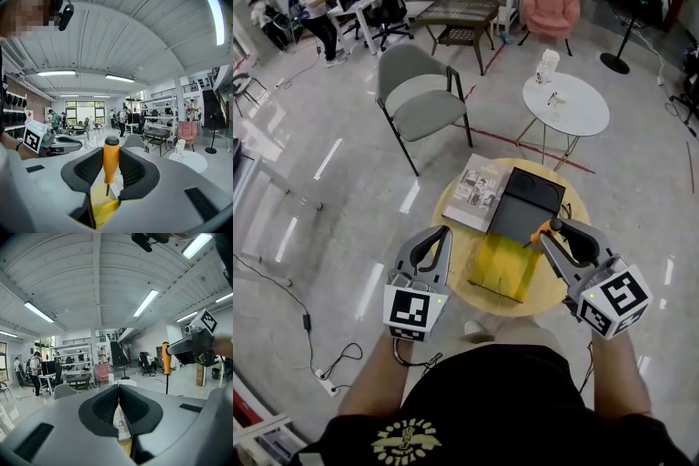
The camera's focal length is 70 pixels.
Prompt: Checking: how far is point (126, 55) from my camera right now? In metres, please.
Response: ~1.58 meters.

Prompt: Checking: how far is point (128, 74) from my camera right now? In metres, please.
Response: ~2.64 meters.

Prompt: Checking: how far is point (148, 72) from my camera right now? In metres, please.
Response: ~2.46 meters.

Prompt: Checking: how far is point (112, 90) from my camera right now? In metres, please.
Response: ~4.45 meters.

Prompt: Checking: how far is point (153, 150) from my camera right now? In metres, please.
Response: ~2.03 meters.

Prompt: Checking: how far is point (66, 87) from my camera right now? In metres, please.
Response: ~3.10 meters.

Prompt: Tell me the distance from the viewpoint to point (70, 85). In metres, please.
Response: ~3.06 meters.

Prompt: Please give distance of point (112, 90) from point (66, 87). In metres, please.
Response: ~2.83 meters.

